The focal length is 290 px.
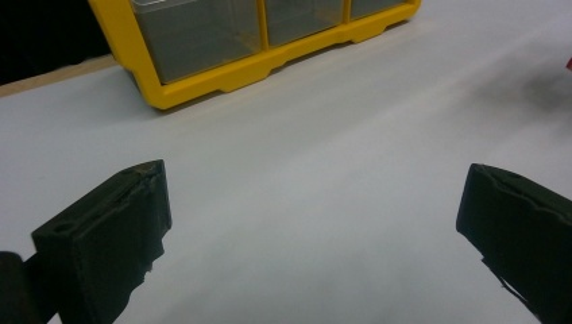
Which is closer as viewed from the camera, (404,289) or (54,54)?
(404,289)

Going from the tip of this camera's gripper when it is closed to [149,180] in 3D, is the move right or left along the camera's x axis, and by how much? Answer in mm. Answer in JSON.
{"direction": "left", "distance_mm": 47}

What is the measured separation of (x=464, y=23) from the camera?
41.0 centimetres

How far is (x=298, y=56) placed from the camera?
1.135ft

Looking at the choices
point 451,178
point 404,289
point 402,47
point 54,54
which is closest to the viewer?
point 404,289

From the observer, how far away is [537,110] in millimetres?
264

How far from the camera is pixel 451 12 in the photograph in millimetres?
440

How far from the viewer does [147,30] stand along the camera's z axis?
24.0 cm

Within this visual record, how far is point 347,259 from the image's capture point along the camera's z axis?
0.174 meters

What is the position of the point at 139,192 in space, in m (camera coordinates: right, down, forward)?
(-0.038, 0.008, 0.075)

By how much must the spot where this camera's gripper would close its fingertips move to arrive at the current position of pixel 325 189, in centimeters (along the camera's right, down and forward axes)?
(1.9, 1.2, 10.0)

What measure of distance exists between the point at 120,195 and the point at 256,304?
4.52 inches

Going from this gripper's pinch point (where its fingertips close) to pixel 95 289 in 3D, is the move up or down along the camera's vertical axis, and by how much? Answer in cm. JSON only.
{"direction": "down", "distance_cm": 1.9}

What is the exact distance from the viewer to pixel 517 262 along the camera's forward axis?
66 millimetres

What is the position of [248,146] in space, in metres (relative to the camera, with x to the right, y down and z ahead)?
(-0.032, -0.014, 0.252)

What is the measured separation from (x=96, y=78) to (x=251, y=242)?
1.008 ft

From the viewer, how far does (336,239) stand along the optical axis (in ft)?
0.603

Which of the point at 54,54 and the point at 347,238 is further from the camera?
the point at 54,54

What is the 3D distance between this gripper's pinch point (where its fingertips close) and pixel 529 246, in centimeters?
6.7

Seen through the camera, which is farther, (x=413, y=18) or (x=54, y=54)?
(x=54, y=54)

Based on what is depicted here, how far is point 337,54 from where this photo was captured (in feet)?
1.201

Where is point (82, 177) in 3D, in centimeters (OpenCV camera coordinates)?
(-16.6, 1.2, 23.7)

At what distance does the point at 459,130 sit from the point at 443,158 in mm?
43

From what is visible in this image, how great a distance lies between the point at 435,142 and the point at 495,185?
0.621 feet

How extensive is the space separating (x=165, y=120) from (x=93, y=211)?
0.239 metres

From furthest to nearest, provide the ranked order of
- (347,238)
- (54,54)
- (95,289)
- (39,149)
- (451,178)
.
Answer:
1. (54,54)
2. (39,149)
3. (451,178)
4. (347,238)
5. (95,289)

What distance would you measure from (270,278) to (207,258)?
0.138 ft
